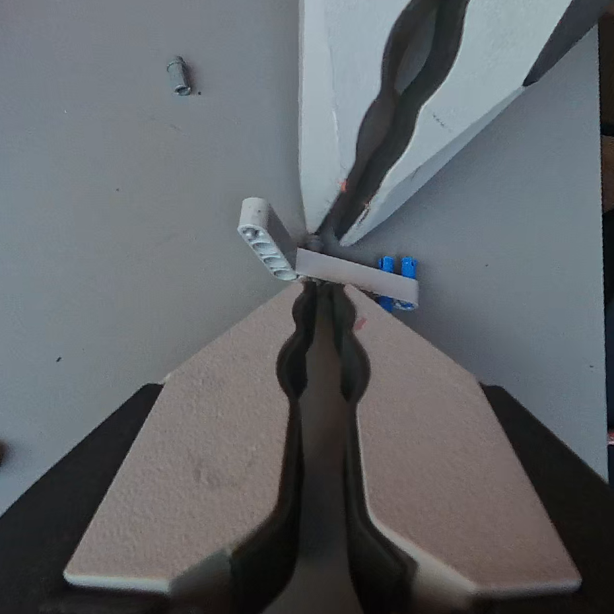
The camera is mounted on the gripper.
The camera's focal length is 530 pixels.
which one is more distant the grey table near (35, 251) or the small grey pin near (179, 76)
Answer:
the small grey pin
Please compare point (551, 546) and point (251, 38) and say which is nearer to the camera.
Answer:
point (551, 546)
Estimate the distance from the camera to point (582, 552).
Answer:
0.065 m
Compute the depth of point (272, 370) in camera coordinates.
Answer:
0.099 m
Tell me the distance between the camera and point (310, 228).
Answer:
0.160 m
Estimate how far from the lens point (450, 453) is.
Answer:
0.080 m
Tell me the distance between the camera and point (409, 411).
Answer:
0.088 m
